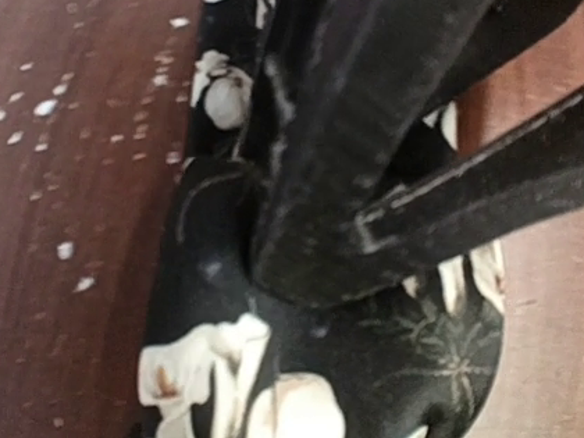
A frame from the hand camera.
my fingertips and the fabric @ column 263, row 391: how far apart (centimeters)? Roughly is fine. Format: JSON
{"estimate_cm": 4}

